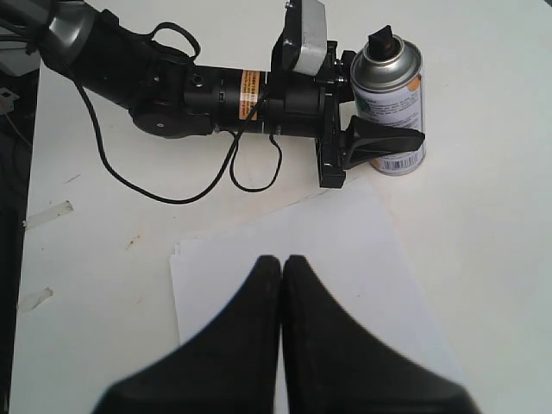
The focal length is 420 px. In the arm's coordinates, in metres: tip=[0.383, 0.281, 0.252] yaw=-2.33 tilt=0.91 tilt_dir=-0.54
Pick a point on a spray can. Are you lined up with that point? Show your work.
Spray can: pixel (385, 69)
Going straight down, the gripper lands at: (360, 393)
Error right in the image ~ 0.051 m
Error up in the image ~ 0.217 m
Image right, in the arm's axes = (cos(yaw), sin(yaw)) = (cos(-2.33), sin(-2.33)) = (-0.688, -0.725)
Image up, in the arm's axes = (-sin(yaw), cos(yaw)) = (0.725, -0.688)
Move = error right * image right + error up * image up = 0.051 * (-0.688, -0.725) + 0.217 * (0.725, -0.688) = (0.122, -0.186) m
New position = tip + move = (0.383, 0.281) + (0.122, -0.186) = (0.505, 0.095) m
Length of the move = sqrt(0.122**2 + (-0.186)**2) = 0.222 m
Lined up (within 0.02 m)? 0.222 >= 0.02, so no
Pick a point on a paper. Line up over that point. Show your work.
Paper: pixel (340, 228)
Going straight down, the gripper lands at: (360, 393)
Error right in the image ~ -0.006 m
Error up in the image ~ 0.146 m
Image right, in the arm's axes = (cos(yaw), sin(yaw)) = (cos(-2.33), sin(-2.33)) = (-0.688, -0.725)
Image up, in the arm's axes = (-sin(yaw), cos(yaw)) = (0.725, -0.688)
Move = error right * image right + error up * image up = -0.006 * (-0.688, -0.725) + 0.146 * (0.725, -0.688) = (0.110, -0.096) m
New position = tip + move = (0.383, 0.281) + (0.110, -0.096) = (0.493, 0.185) m
Length of the move = sqrt(0.110**2 + (-0.096)**2) = 0.146 m
Lined up to begin with (within 0.02 m)? 0.146 >= 0.02, so no
